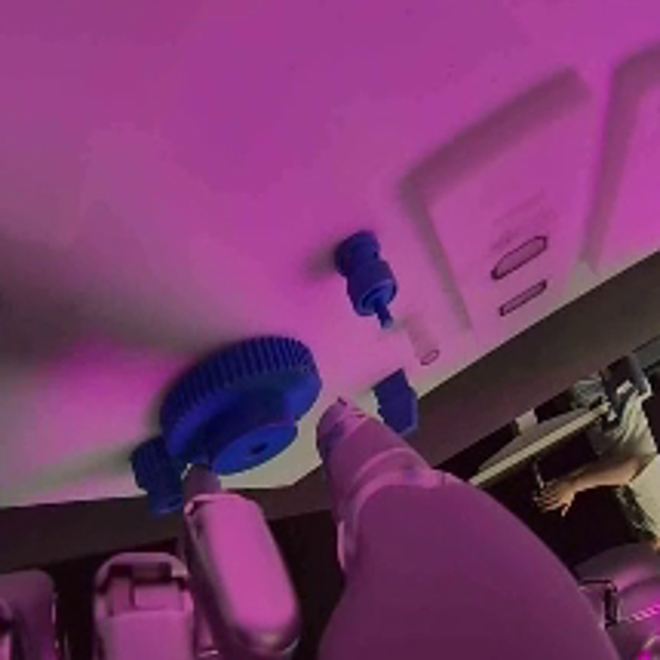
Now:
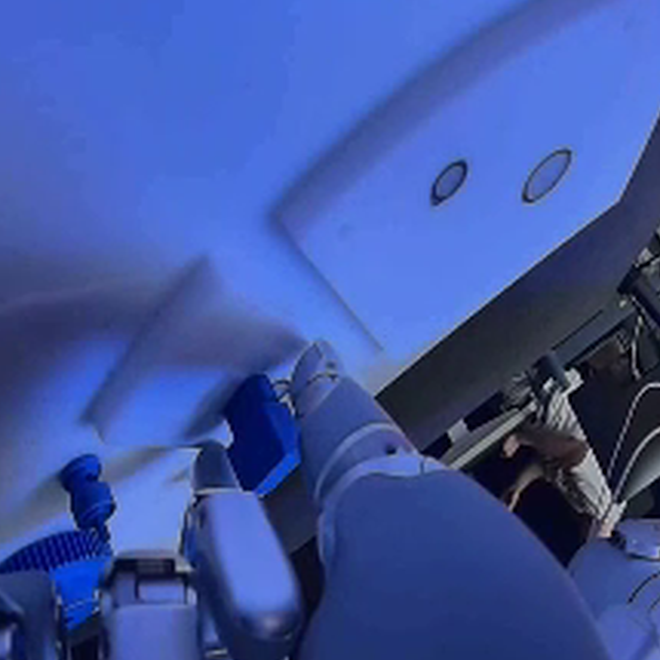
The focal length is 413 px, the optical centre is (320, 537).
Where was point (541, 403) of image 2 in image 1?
[614, 406]
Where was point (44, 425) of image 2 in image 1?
[380, 158]
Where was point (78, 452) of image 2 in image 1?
[372, 223]
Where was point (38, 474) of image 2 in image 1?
[329, 226]
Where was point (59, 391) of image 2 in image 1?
[419, 124]
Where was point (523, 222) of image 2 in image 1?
out of view
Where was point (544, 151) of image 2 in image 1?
out of view
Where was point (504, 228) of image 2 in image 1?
out of view
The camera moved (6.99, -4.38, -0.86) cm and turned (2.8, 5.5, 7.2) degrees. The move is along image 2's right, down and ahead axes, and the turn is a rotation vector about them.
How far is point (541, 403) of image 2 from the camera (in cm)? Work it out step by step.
Match in image 1: (614, 406)
Lens distortion: too large to triangulate
Depth ~ 134.7 cm
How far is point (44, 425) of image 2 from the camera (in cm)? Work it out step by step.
Match in image 1: (380, 158)
Lens distortion: too large to triangulate
Depth ~ 9.3 cm
